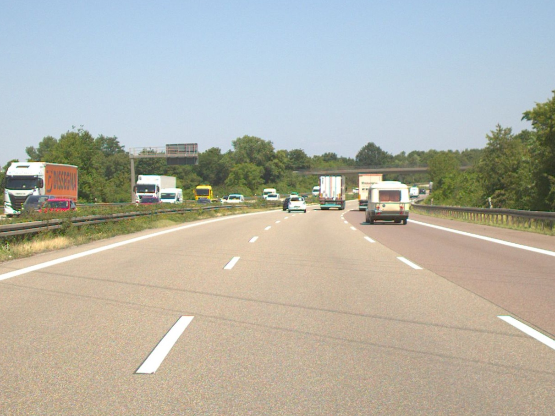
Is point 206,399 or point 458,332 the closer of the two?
point 206,399

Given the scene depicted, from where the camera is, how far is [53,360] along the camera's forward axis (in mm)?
13805

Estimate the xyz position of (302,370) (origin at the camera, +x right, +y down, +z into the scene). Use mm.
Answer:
(206, 1345, 13109)

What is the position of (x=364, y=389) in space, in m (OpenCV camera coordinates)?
(0.66, 1.37, 11.91)

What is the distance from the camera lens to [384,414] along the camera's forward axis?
10529 millimetres

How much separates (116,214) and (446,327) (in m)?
45.9

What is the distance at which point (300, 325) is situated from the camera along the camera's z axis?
17.6 m

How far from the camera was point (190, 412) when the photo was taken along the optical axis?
1079 centimetres

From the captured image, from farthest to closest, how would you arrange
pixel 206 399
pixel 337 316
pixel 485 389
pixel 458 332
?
pixel 337 316, pixel 458 332, pixel 485 389, pixel 206 399

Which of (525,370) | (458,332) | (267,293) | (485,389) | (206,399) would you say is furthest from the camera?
(267,293)

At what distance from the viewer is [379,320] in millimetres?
18204

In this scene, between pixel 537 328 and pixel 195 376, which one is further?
pixel 537 328

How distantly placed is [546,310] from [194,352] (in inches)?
250

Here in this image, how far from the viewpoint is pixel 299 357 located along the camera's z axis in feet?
46.2

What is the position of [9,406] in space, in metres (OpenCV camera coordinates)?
(-1.86, 1.37, 10.88)

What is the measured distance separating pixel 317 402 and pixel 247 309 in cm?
832

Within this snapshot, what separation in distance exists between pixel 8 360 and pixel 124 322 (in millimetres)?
3802

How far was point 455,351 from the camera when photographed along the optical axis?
48.6ft

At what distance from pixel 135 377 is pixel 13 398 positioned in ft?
4.61

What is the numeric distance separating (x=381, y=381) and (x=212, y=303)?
26.4 feet

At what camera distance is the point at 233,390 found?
11780mm

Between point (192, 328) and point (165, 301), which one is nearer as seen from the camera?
point (192, 328)

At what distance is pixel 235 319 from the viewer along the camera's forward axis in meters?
18.4
